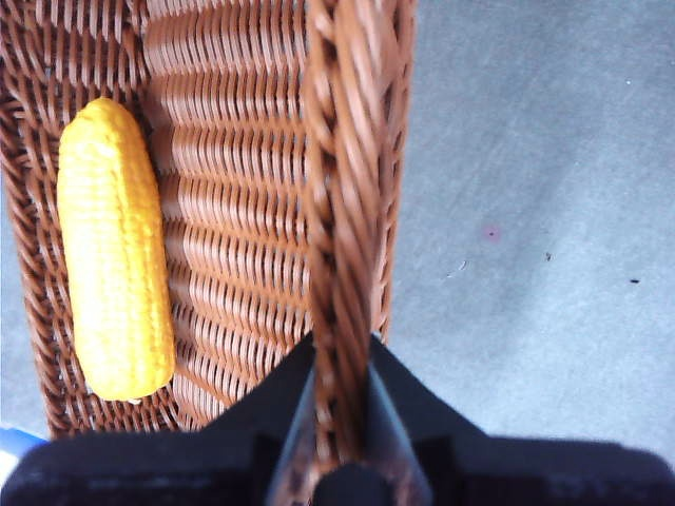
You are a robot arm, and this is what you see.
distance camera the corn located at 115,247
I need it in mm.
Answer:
212 mm
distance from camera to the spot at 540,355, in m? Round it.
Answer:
0.31 m
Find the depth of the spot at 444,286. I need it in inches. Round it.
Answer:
12 in
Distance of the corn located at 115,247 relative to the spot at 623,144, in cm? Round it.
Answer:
29 cm
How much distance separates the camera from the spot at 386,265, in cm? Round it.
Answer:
17 cm
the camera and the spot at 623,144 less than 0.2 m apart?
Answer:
No
